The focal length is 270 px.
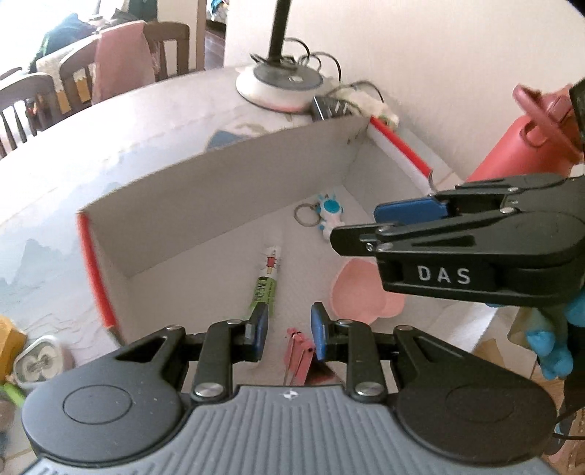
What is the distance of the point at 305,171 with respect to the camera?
26.7 centimetres

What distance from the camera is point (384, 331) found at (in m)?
0.245

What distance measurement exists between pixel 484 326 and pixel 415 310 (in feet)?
0.377

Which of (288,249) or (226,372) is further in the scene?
(288,249)

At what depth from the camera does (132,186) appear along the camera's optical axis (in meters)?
0.157

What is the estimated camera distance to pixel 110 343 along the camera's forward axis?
19.5cm

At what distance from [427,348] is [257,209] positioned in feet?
0.717

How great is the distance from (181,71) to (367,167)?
2.734ft

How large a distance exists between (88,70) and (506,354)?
1.172 metres

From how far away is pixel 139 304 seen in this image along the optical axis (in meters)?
0.214

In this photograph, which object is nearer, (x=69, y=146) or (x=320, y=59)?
(x=69, y=146)

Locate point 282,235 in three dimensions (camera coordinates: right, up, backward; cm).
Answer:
(-0.8, 0.9, -27.9)

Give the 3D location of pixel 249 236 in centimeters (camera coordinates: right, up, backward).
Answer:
(-4.1, 0.8, -27.1)

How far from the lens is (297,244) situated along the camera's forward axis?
277mm

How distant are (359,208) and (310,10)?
575mm

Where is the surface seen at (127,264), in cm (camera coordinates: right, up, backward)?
(-14.0, -1.7, -20.6)

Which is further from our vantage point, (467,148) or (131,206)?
(467,148)

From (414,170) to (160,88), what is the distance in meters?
0.442

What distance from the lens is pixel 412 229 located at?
106 mm

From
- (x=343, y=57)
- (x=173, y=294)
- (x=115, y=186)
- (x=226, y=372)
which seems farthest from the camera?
(x=343, y=57)

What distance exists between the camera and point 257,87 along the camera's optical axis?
1.290 ft

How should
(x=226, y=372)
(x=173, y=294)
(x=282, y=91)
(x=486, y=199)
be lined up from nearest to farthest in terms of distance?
1. (x=226, y=372)
2. (x=486, y=199)
3. (x=173, y=294)
4. (x=282, y=91)

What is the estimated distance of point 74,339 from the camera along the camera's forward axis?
18.6 centimetres
